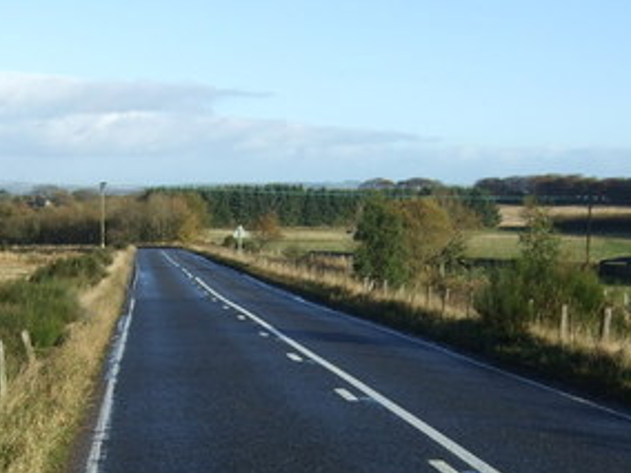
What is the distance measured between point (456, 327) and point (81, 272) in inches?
938

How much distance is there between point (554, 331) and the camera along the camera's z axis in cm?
2402

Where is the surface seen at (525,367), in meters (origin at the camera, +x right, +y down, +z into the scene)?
(3.59, 2.27, 21.62)

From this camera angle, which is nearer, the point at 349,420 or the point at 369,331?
the point at 349,420

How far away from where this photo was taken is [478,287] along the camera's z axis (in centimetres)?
3373

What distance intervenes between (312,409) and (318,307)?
26401mm

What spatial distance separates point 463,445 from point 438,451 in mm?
549

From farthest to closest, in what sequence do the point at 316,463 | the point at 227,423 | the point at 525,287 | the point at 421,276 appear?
the point at 421,276, the point at 525,287, the point at 227,423, the point at 316,463

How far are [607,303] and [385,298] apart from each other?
11.6m

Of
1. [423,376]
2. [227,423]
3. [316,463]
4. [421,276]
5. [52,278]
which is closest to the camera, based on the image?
[316,463]

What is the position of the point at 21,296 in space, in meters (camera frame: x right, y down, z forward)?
(-6.49, 1.32, 26.83)

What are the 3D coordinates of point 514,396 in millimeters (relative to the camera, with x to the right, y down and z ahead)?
(2713, 2202, 17196)

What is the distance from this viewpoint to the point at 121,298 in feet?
148

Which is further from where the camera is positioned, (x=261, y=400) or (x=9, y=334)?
(x=9, y=334)

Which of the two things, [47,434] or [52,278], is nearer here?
[47,434]

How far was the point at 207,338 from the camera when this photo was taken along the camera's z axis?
27.4m

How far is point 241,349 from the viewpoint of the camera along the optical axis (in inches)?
963

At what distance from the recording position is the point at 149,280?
63939 millimetres

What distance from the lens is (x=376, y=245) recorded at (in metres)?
49.7

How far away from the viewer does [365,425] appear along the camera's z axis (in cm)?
1396

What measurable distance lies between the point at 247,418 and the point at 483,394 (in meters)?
4.11

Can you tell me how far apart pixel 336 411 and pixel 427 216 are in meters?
61.9

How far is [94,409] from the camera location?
15.7 meters
